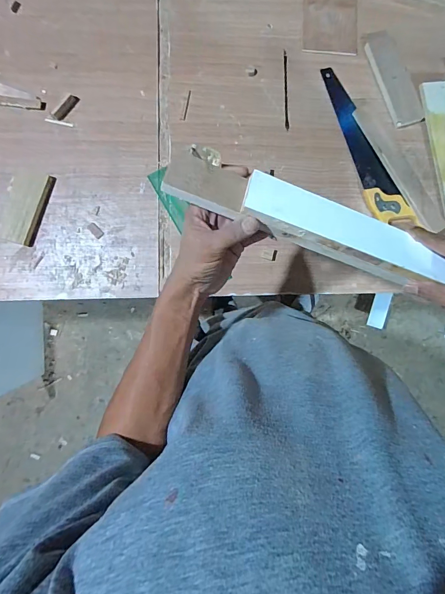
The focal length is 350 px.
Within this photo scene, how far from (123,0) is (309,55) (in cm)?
39.0

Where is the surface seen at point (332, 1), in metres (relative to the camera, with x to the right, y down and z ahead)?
(0.235, -0.626, 0.661)

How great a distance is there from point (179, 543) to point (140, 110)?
71.3 cm

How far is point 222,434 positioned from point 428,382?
147.8 cm

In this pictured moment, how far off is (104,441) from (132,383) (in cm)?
6.1

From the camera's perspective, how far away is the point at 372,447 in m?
0.241

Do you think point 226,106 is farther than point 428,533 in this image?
Yes

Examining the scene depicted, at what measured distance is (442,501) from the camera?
20.3cm

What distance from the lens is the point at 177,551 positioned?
0.646 ft

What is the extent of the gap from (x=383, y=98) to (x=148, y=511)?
2.619 ft

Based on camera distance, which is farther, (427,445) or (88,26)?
(88,26)

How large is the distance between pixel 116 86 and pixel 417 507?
0.792 meters

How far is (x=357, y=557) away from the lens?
17.9 centimetres

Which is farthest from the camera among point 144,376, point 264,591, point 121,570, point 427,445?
point 144,376

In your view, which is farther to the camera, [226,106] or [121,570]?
[226,106]

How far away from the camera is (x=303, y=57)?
66.7 centimetres

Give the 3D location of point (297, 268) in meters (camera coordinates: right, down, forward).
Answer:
(0.157, -0.062, 0.684)

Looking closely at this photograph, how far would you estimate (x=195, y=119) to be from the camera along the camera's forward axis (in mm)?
676

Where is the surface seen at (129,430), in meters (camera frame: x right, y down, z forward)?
(-0.097, 0.143, 0.403)

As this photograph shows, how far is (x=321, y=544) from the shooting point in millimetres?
185

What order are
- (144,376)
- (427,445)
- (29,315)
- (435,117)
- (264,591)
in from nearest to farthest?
(264,591)
(427,445)
(144,376)
(435,117)
(29,315)

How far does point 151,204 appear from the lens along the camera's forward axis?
68.3cm

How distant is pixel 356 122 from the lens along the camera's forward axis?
0.664 meters
